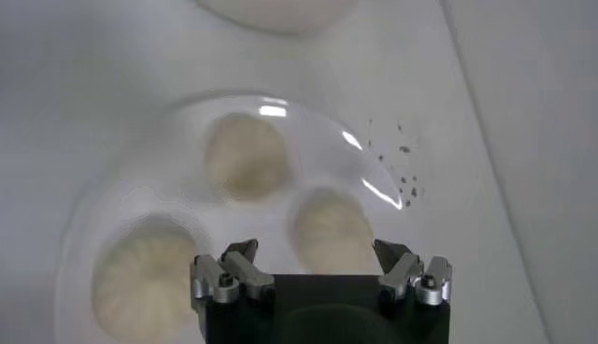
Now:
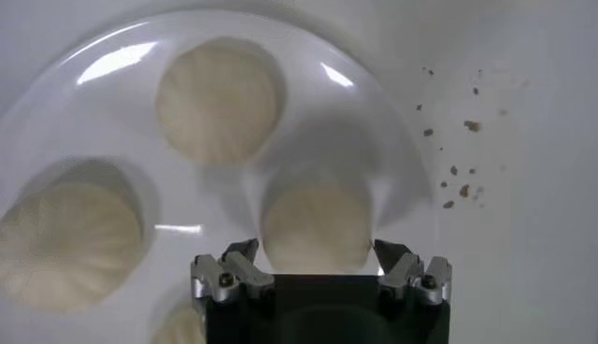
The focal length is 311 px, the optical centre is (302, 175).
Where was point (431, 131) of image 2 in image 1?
[381, 156]
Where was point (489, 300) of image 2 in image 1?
[452, 265]
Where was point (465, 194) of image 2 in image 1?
[415, 194]
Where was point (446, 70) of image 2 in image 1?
[380, 119]
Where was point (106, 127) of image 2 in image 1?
[168, 185]
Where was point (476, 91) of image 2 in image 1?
[400, 129]
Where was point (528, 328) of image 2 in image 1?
[482, 279]
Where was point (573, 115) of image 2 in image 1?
[456, 136]
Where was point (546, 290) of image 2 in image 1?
[482, 249]
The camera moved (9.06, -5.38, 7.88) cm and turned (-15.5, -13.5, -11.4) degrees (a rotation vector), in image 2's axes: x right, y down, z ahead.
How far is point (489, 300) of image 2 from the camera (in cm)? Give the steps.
Match in image 1: (452, 265)
Lens distortion: small
Corrected for the turn = (452, 265) rotated by (15.5, 13.5, 11.4) degrees = (528, 223)
Parallax in y = 223 - 300 = -77 px
Pixels from centre = 223 - 175 = 48 px
Depth = (focal length * move down - pixels from centre * move ahead) / parallax = (311 * (-5.38) - 48 * 7.88) / (-77) = (-1673.18 - 378.24) / (-77) = -2051.42 / (-77) = 26.6 cm
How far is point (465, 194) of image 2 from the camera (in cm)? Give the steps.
Match in image 1: (415, 194)
Lens distortion: small
Corrected for the turn = (415, 194) rotated by (15.5, 13.5, 11.4) degrees = (511, 140)
Parallax in y = 140 - 194 = -54 px
Pixels from centre = 140 - 175 = -35 px
Depth = (focal length * move down - pixels from centre * move ahead) / parallax = (311 * (-5.38) - (-35) * 7.88) / (-54) = (-1673.18 - (-275.8)) / (-54) = -1397.38 / (-54) = 25.9 cm
